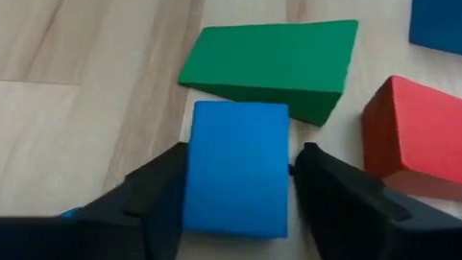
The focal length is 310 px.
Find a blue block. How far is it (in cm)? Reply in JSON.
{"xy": [235, 203], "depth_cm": 8.3}
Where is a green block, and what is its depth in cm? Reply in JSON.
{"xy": [265, 63], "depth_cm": 10.4}
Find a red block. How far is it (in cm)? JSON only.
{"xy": [444, 145], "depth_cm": 8.3}
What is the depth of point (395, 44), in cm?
11.9
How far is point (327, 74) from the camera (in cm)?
9.4
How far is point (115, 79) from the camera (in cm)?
12.2
